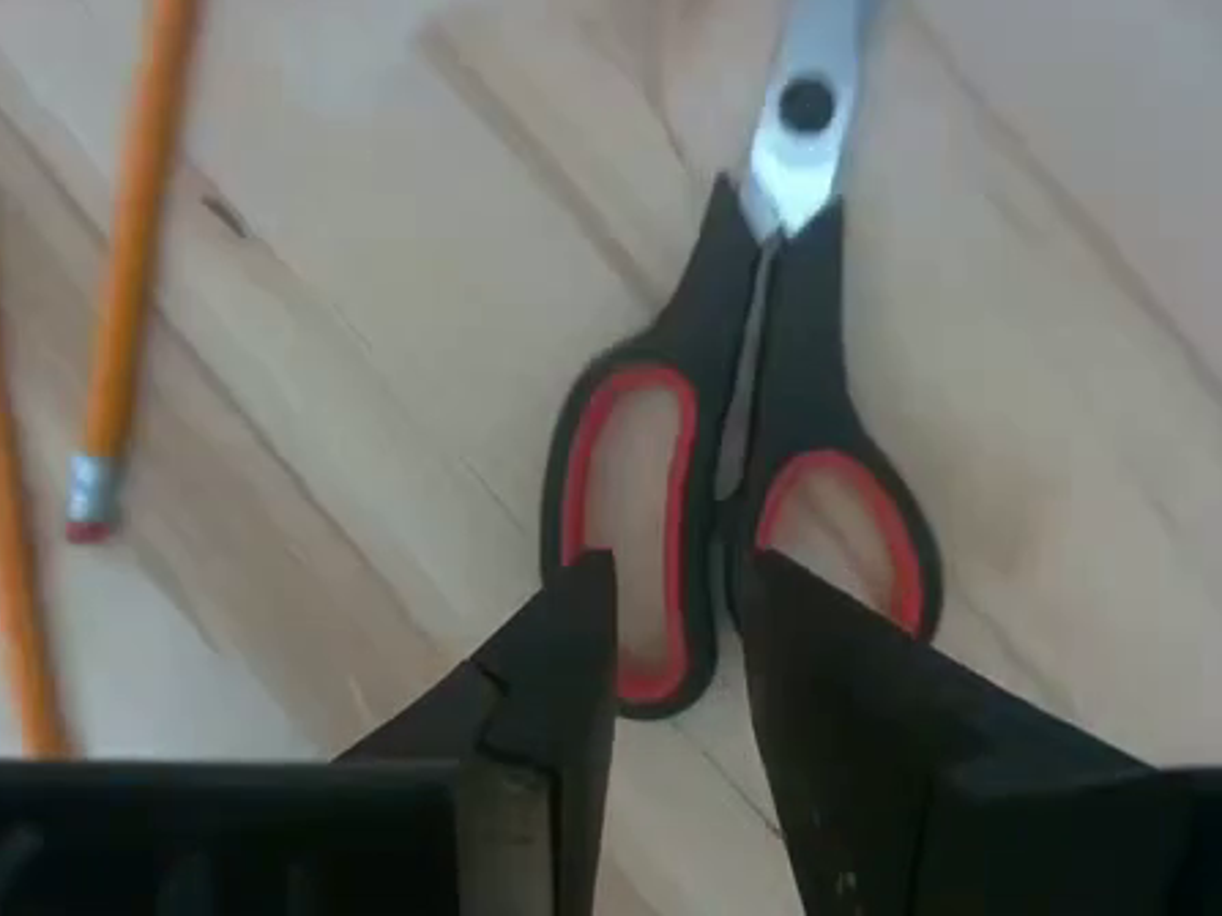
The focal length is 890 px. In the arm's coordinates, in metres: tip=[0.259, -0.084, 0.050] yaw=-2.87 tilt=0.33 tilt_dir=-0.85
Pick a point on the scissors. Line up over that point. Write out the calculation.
Scissors: at (742, 452)
Spot straight below the gripper: (698, 510)
Error right in the image ≈ 0.008 m
Error up in the image ≈ 0.010 m
Image right, in the arm's axes = (cos(yaw), sin(yaw)) = (cos(-2.87), sin(-2.87)) = (-0.963, -0.268)
Image up, in the arm's axes = (-sin(yaw), cos(yaw)) = (0.268, -0.963)
Move = error right · image right + error up · image up = 0.008 · (-0.963, -0.268) + 0.010 · (0.268, -0.963) = (-0.005, -0.012) m
Goal = tip + move = (0.259, -0.084) + (-0.005, -0.012) = (0.254, -0.096) m
Distance to move = √((-0.005)² + (-0.012)²) = 0.013 m
Lined up already (within 0.02 m)? 0.013 < 0.02, so yes
